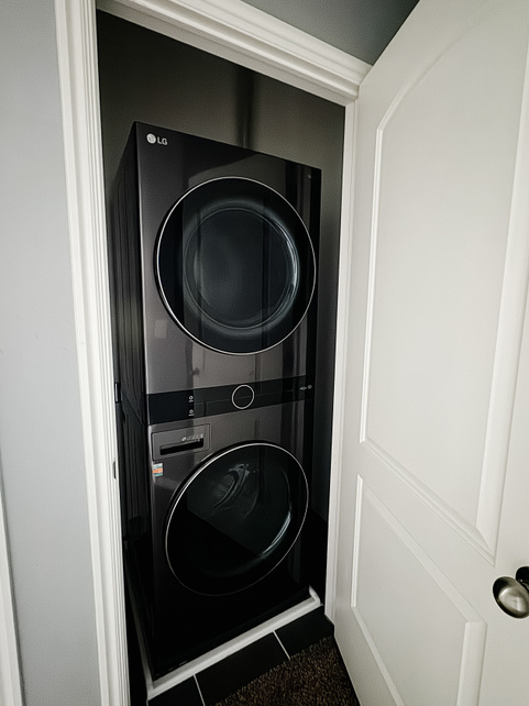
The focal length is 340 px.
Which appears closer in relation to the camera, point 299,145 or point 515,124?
point 515,124

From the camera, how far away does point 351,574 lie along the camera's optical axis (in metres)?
1.22

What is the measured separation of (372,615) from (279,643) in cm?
52

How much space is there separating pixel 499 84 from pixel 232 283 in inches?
29.4

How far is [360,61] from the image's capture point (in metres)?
1.02

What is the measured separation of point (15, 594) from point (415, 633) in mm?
962

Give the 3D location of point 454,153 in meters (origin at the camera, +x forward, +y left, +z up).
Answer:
(0.71, -0.40, 0.42)

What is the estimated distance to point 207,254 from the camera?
1015mm

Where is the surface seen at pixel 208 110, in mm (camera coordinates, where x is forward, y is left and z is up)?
(1640, 270, 1173)

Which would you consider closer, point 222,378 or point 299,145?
point 222,378

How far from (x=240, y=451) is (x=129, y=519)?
0.81 meters

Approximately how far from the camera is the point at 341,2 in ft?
3.17

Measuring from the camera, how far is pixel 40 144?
706 millimetres

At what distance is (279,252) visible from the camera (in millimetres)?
1134

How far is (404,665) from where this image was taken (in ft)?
2.98

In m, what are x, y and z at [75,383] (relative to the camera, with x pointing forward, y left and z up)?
(0.81, 0.44, -0.07)

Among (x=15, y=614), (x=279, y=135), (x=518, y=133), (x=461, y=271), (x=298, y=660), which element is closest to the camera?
(x=518, y=133)

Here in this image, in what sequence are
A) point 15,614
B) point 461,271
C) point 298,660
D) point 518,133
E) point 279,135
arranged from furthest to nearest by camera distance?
point 279,135, point 298,660, point 15,614, point 461,271, point 518,133

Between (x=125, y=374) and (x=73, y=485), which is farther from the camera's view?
(x=125, y=374)

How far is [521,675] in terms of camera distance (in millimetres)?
589

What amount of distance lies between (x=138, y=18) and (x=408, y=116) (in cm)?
71

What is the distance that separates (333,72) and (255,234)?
523mm

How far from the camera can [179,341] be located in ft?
3.29
